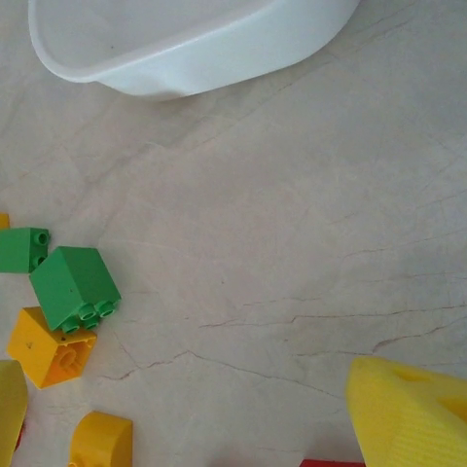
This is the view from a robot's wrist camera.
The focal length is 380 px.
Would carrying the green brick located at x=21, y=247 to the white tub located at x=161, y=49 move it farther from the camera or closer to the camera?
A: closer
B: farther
A
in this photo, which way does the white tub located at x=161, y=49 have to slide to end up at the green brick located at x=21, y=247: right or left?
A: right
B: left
B
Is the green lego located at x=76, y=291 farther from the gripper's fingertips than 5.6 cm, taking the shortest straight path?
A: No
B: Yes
B
